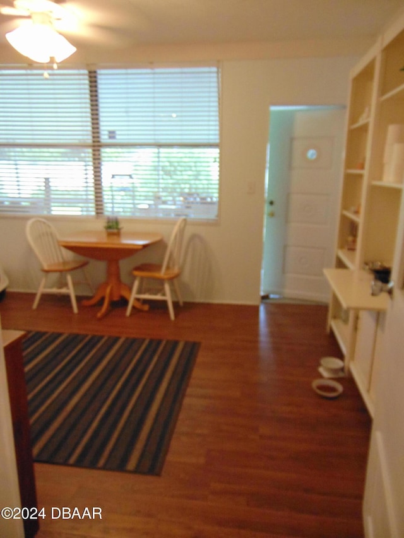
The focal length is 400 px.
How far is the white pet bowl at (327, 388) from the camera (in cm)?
246.5
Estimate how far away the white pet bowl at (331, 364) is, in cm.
266.8
